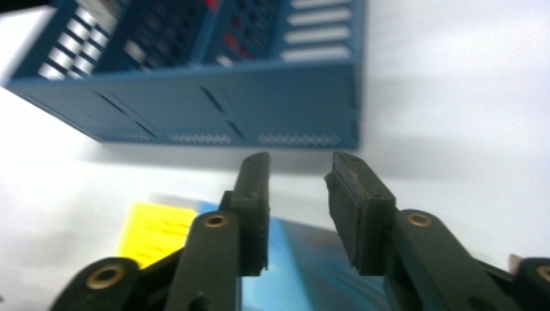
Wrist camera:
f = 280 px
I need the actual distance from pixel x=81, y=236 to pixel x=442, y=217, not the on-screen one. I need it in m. 0.278 m
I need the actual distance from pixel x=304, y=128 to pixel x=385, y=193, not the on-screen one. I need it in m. 0.115 m
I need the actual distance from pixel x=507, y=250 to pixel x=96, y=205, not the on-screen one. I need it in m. 0.302 m
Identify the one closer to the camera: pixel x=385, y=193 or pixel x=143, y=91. pixel x=385, y=193
